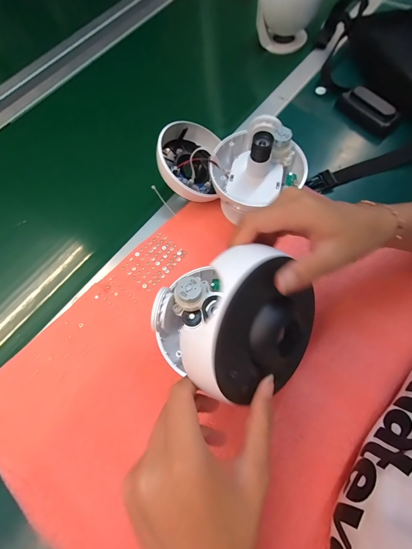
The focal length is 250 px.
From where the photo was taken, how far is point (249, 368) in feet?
0.541

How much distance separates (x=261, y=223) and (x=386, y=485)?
210mm

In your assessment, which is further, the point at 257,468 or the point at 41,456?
the point at 41,456

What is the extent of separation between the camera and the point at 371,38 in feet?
1.498

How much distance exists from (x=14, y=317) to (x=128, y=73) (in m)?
1.233

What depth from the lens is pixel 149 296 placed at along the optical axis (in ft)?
1.131

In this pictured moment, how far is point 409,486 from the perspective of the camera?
0.174 meters

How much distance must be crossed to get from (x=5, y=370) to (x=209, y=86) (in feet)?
3.974

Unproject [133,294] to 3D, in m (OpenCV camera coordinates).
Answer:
(-0.100, 0.027, 0.348)

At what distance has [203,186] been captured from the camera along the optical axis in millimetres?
366

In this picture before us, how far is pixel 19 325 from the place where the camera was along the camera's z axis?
0.358 metres

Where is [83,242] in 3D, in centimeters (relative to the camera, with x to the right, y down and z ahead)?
(-77.8, -20.5, 160.8)

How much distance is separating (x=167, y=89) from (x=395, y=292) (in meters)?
1.270

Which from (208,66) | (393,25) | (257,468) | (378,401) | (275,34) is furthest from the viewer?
(208,66)

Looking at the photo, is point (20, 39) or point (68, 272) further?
point (20, 39)

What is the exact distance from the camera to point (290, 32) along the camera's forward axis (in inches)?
20.03

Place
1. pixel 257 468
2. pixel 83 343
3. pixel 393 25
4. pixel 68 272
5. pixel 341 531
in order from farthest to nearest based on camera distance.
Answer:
pixel 393 25, pixel 68 272, pixel 83 343, pixel 341 531, pixel 257 468

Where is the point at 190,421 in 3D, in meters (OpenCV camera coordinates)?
(-0.009, 0.087, 0.149)

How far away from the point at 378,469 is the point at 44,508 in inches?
12.78

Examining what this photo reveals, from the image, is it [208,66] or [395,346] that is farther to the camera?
[208,66]

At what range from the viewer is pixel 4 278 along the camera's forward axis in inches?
51.47

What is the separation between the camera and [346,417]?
10.80 inches

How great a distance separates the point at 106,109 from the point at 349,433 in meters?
1.520
